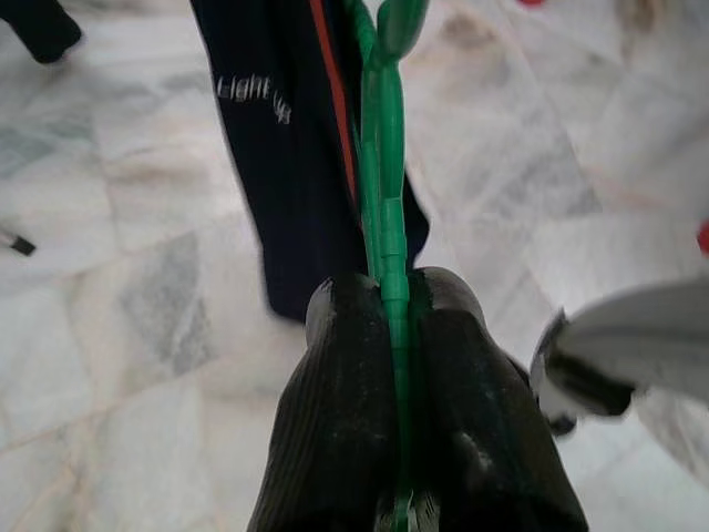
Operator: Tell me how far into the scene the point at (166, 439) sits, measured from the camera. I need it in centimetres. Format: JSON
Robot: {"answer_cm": 72.4}
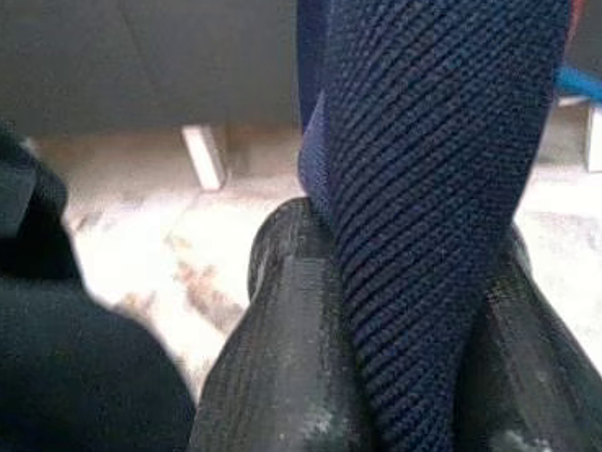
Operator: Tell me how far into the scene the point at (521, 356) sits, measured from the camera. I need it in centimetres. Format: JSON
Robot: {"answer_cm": 6.1}
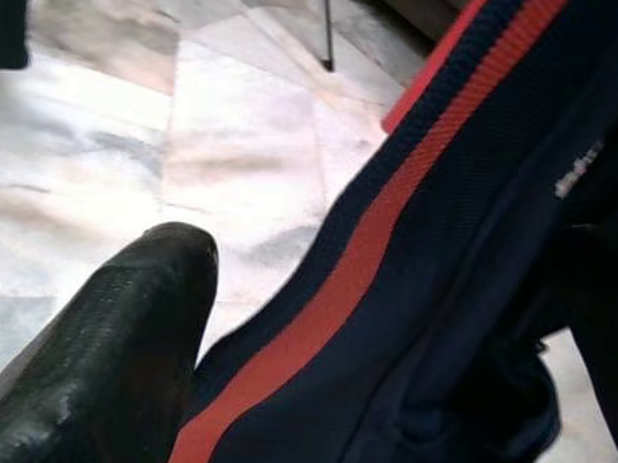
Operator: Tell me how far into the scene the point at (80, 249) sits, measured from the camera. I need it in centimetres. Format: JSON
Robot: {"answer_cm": 85.4}
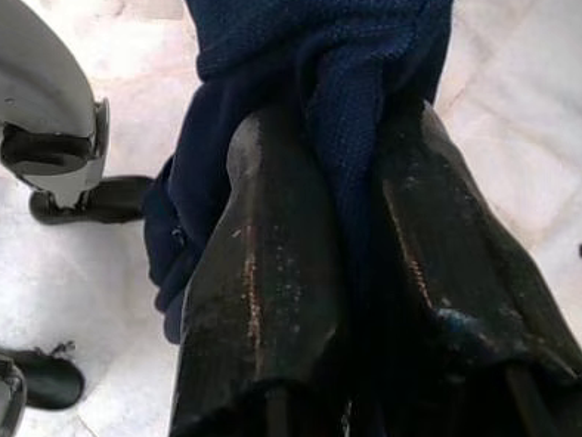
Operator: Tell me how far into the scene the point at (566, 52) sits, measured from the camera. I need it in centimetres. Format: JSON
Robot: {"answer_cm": 101.8}
